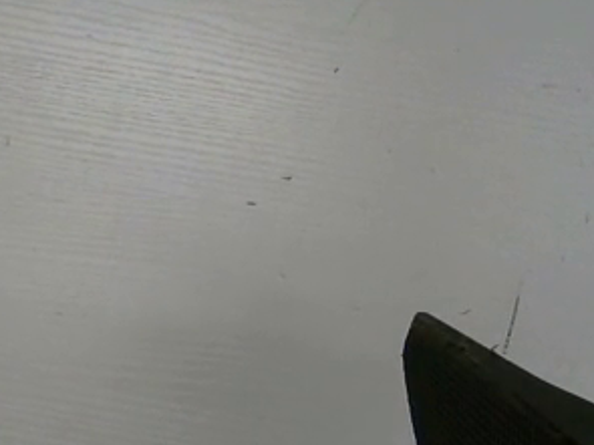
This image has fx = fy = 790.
How far back from the lens is point (131, 333), in m?
Answer:
roughly 0.385 m
Judging from the image, how far is point (566, 437) from point (131, 333), in m?
Answer:
roughly 0.316 m
How far does the camera sit from point (194, 214), in m?
Answer:
roughly 0.393 m
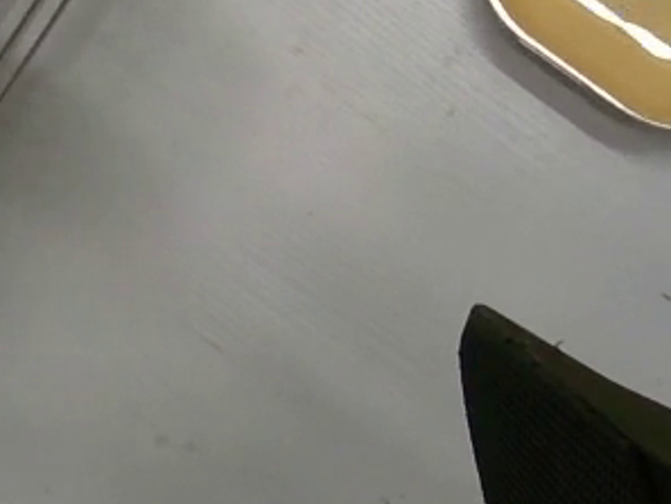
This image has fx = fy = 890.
How far back from the lens is point (509, 272), in m?
Answer:
roughly 0.422 m
Judging from the image, how far is point (658, 407) from point (193, 236), in m?
Answer:
roughly 0.347 m
How far does the camera sit from point (401, 77), in m?
Answer:
roughly 0.418 m
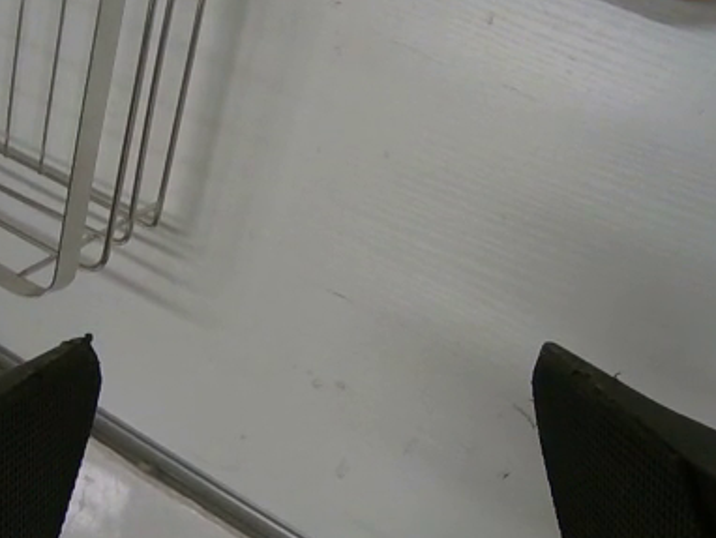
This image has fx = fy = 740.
How far back from the lens is point (252, 480), in m?
Answer:
roughly 0.456 m
Judging from the image, how far is point (252, 480) from point (641, 385), in m?
Answer:
roughly 0.241 m
How far does the camera sit from point (21, 134), in m?
Answer:
roughly 0.467 m
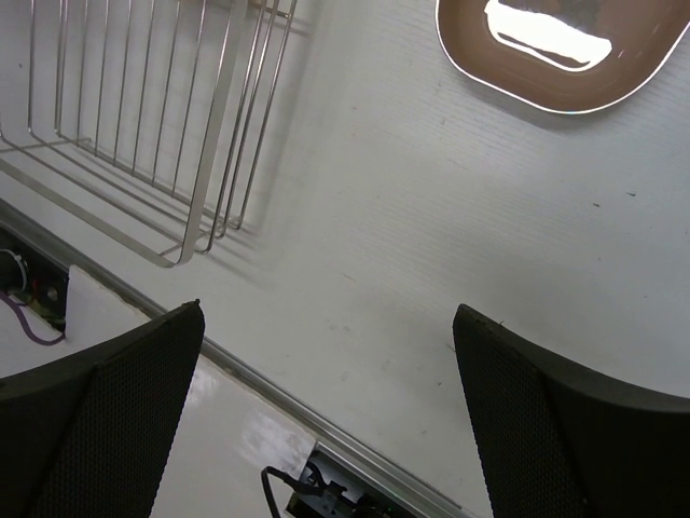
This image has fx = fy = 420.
How far back from the lens is point (46, 474), in m?
Answer:
roughly 0.071 m
Judging from the image, how far is point (541, 240) from point (195, 399), in m?
Answer:
roughly 0.435 m
How far does the camera sit from point (233, 80), in m?
Answer:
roughly 0.396 m
